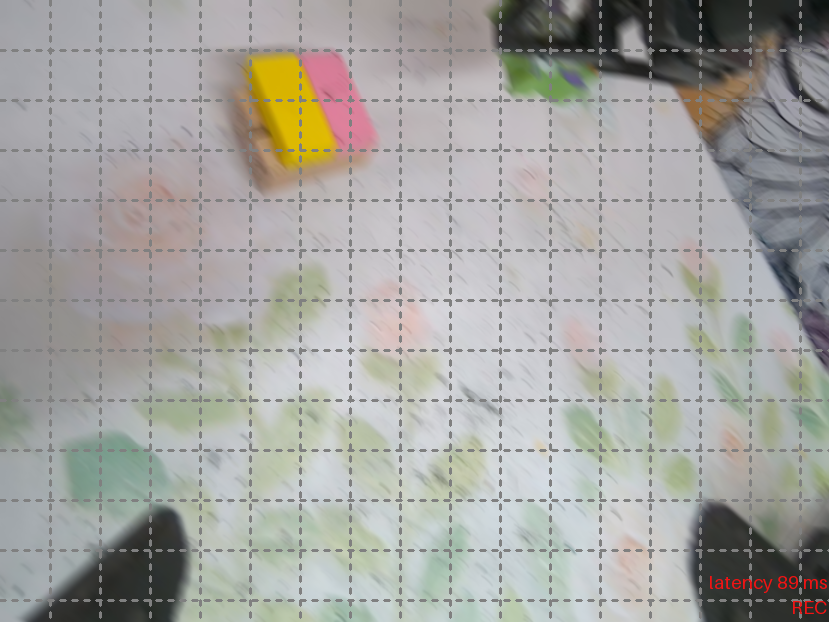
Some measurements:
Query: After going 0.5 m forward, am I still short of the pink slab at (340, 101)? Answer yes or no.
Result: No
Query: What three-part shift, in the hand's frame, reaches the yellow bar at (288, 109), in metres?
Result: Left 0.085 m; up 0.017 m; forward 0.240 m
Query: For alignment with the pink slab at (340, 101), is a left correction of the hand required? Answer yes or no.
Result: Yes
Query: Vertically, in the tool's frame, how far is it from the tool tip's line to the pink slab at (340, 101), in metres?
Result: Up 0.016 m
